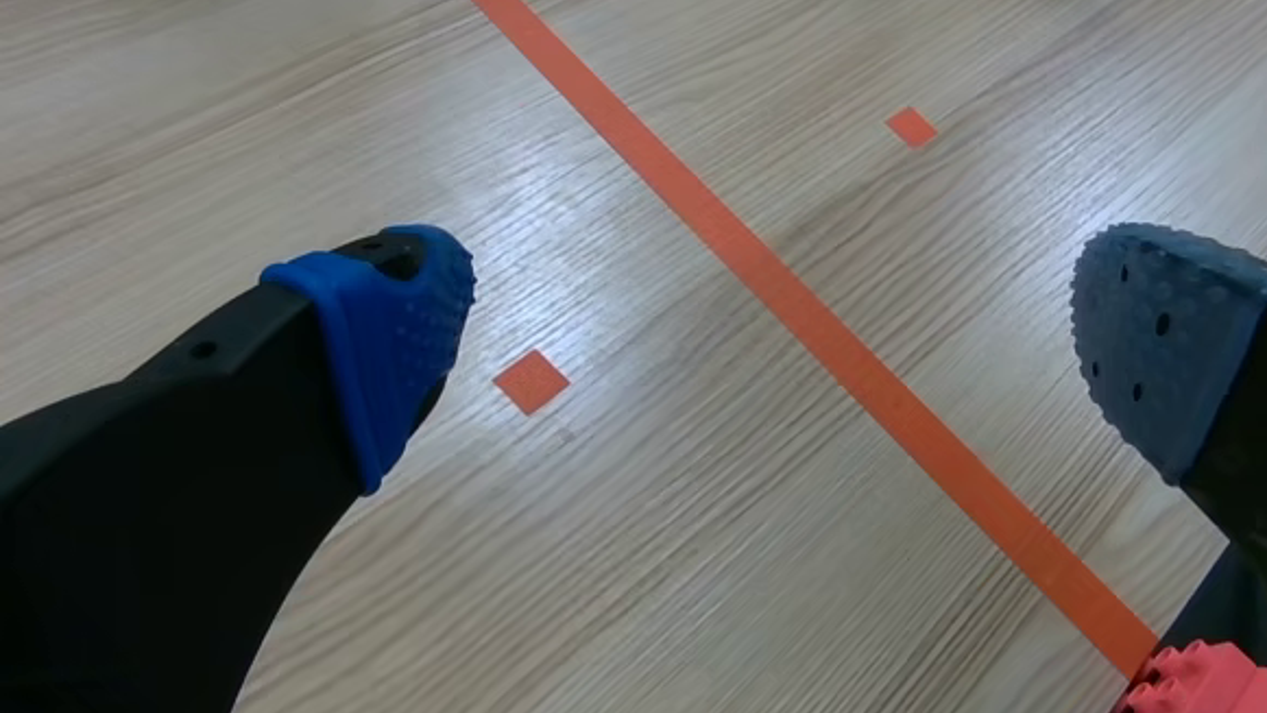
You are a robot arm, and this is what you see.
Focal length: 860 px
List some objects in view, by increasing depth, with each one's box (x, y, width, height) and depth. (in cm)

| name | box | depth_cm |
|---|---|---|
| orange tape square | [495, 349, 74, 65] | 31.1 |
| orange tape square | [888, 107, 50, 41] | 40.8 |

